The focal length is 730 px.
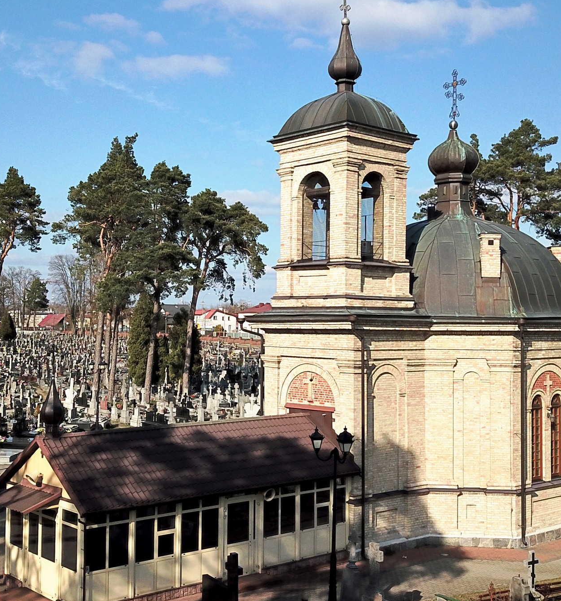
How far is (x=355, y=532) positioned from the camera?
17206 millimetres

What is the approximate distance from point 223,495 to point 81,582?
10.4ft

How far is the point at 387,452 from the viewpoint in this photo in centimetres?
1802

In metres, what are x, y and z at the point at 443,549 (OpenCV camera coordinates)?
(3.97, 6.07, 18.16)

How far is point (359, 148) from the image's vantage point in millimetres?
18235

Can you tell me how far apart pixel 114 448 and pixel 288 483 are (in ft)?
12.4

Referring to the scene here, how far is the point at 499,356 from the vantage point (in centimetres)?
1854

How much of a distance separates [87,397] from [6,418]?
6.54m

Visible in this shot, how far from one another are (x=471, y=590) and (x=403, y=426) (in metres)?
4.36

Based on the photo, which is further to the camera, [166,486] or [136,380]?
[136,380]

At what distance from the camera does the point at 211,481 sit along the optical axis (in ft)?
47.6

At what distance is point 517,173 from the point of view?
3870 cm

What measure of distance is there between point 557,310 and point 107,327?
39.2m

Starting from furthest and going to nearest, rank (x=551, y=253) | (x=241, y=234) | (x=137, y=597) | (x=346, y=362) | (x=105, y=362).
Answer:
1. (x=105, y=362)
2. (x=241, y=234)
3. (x=551, y=253)
4. (x=346, y=362)
5. (x=137, y=597)

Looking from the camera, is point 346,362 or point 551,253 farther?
point 551,253

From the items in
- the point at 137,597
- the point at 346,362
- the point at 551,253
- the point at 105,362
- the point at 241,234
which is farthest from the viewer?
the point at 105,362

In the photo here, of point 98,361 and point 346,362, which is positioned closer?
point 346,362

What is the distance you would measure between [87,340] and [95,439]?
6701cm

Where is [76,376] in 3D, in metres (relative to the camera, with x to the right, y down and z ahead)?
(-13.23, 4.89, 47.23)

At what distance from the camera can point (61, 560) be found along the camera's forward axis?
13.2m

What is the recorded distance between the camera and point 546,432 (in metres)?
19.5

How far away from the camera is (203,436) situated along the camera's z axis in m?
15.6

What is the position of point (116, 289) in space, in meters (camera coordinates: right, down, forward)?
(-8.21, -0.55, 36.47)
